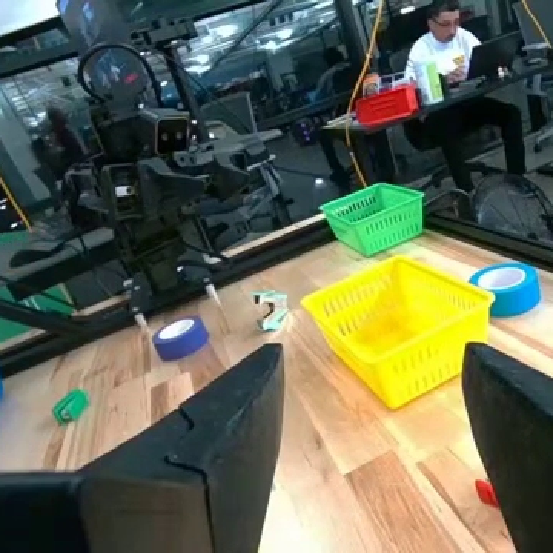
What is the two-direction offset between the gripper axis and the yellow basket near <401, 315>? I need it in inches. Go 2.3 inches right and 6.1 inches down.
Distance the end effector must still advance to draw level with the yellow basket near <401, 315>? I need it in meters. Something like 0.355 meters.
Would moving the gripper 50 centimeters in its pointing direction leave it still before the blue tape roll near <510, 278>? no
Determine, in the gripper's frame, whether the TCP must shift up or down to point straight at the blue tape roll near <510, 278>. Move down.
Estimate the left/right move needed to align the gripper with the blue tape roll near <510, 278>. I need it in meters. 0.158 meters right or so.
